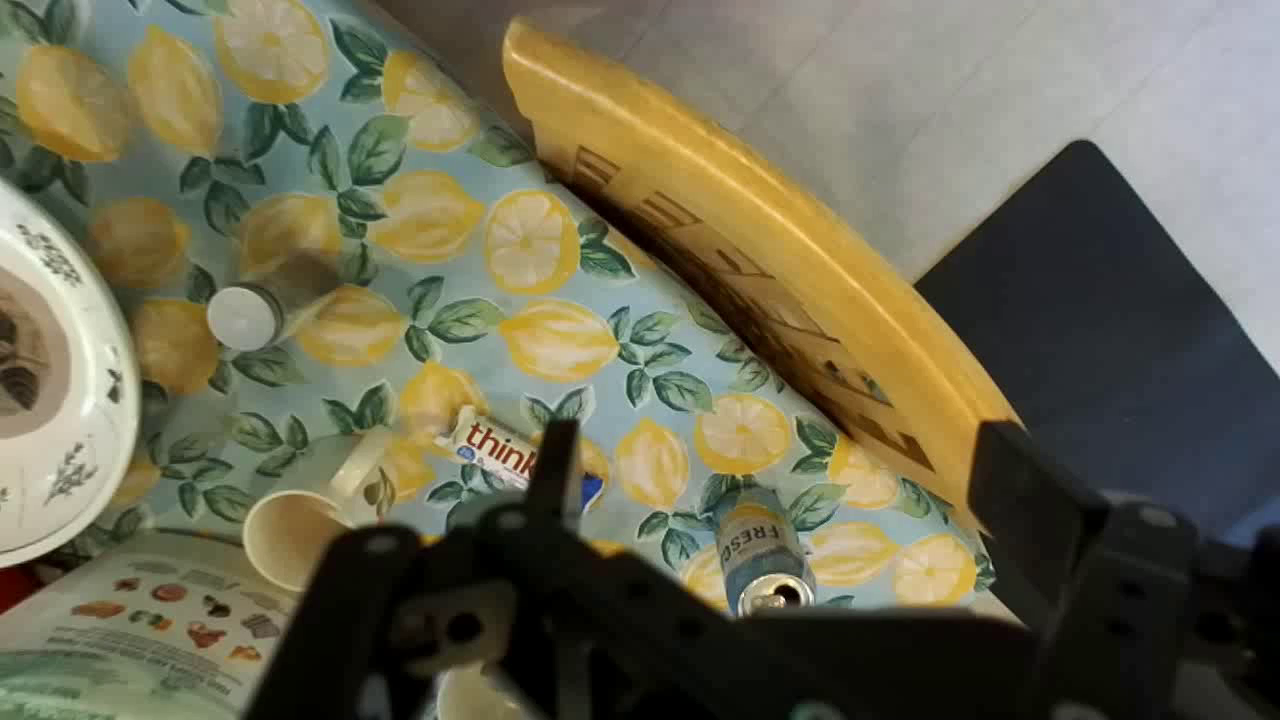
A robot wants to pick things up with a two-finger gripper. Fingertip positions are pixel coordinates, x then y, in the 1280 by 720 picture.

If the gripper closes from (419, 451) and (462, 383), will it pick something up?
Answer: No

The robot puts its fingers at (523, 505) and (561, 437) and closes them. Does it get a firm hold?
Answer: No

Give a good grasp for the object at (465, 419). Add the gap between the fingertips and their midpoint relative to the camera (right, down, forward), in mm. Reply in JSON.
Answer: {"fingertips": [[470, 467], [501, 411]], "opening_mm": 56, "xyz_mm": [-128, 64, 598]}

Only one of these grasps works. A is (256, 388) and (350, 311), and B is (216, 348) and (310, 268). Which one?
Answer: B

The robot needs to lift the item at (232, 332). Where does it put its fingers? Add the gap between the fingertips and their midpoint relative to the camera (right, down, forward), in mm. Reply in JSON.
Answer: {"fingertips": [[235, 264], [293, 351]], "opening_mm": 66, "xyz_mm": [-252, -35, 489]}

